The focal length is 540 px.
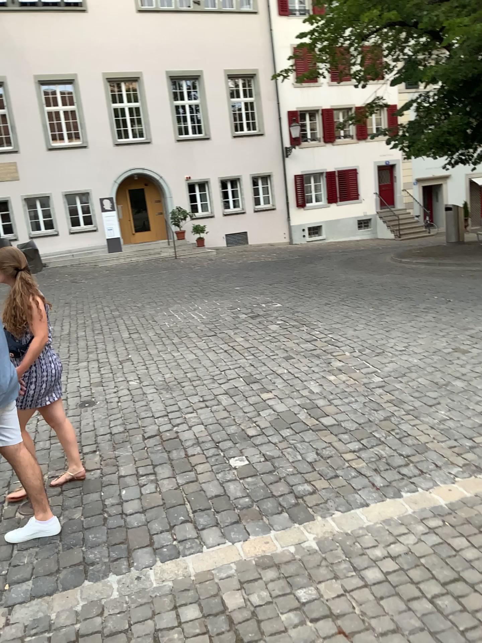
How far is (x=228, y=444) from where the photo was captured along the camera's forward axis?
13.4 ft

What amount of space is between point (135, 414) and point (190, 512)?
1.70 m

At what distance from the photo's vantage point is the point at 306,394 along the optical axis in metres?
4.88

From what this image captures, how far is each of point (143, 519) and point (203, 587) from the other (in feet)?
2.43

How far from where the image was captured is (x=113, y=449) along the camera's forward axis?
4.15 m

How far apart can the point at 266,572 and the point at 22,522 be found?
1.64 m

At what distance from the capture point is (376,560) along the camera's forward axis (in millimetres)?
2670

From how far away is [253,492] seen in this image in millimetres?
3412

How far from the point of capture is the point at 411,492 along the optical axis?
128 inches

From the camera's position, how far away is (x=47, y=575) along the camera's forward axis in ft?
9.17

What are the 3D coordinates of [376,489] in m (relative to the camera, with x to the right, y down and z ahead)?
(0.83, 1.05, 3.30)

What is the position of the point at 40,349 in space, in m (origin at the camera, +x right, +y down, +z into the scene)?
(-1.32, 0.19, 3.50)

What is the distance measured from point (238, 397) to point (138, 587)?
2447mm

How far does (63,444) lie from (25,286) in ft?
3.73

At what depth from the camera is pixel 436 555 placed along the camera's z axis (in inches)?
105

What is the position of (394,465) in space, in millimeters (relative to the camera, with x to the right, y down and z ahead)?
(1013, 965, 3566)

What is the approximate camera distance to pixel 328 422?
4285 millimetres
